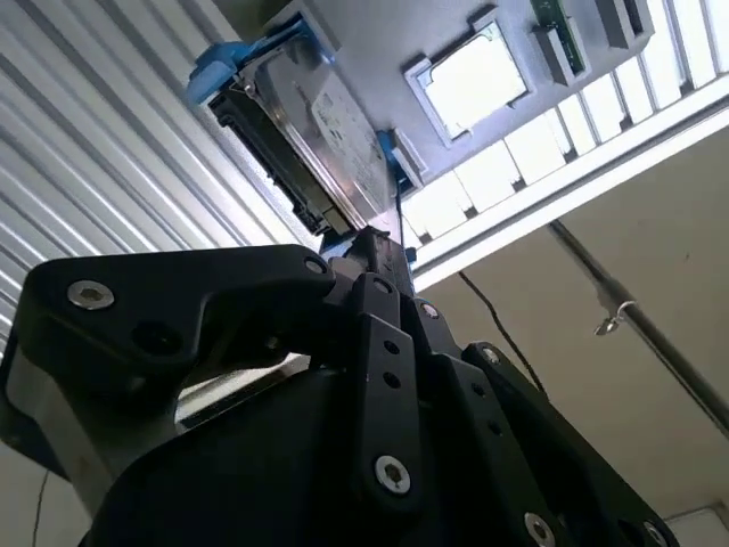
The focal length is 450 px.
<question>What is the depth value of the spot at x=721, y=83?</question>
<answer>289 mm</answer>
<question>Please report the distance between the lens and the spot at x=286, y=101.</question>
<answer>162 mm</answer>
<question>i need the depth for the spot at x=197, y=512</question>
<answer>56 mm</answer>
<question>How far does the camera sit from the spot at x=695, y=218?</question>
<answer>1198 mm</answer>
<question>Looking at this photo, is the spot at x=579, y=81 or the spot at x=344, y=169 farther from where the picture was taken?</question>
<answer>the spot at x=579, y=81</answer>
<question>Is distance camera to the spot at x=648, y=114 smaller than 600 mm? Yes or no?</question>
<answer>yes</answer>
